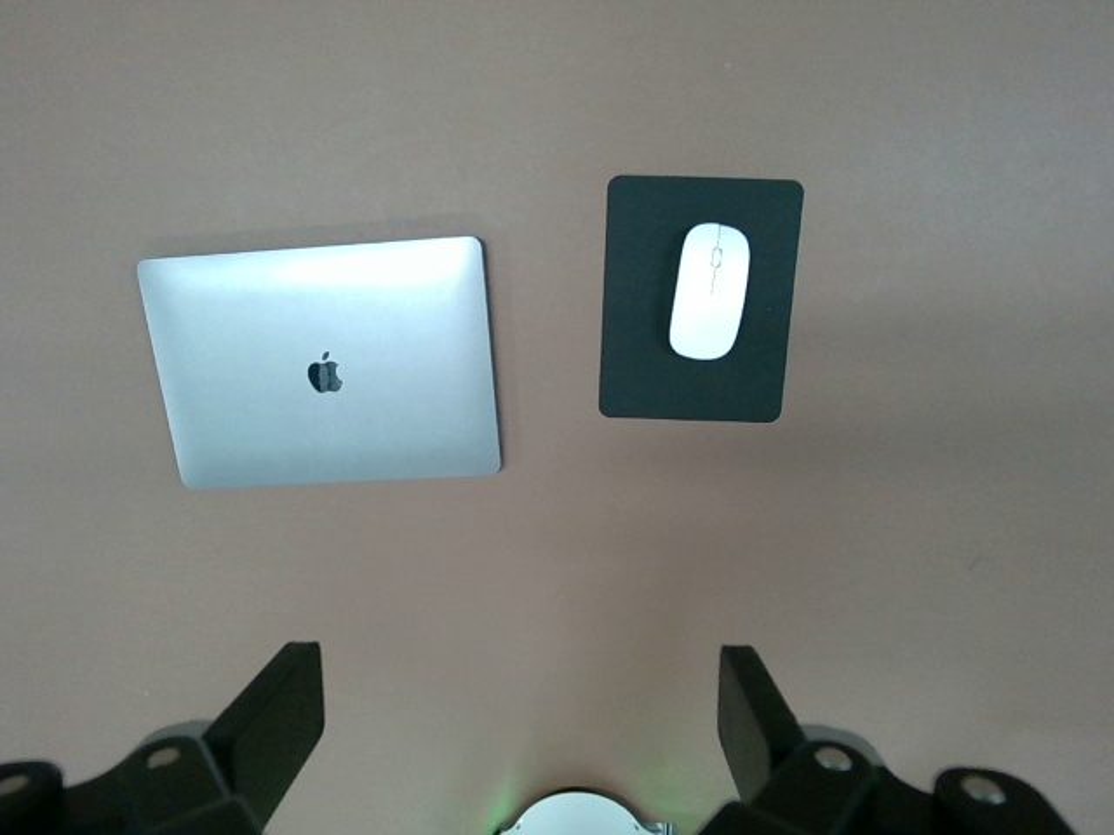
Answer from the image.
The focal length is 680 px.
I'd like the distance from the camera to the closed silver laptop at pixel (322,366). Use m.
0.603 metres
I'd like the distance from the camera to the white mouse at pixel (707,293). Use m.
0.554 metres
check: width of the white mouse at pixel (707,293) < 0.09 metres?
yes
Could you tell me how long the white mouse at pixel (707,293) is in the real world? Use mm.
112 millimetres
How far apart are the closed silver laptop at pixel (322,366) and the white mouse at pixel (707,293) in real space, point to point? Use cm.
34.2 centimetres
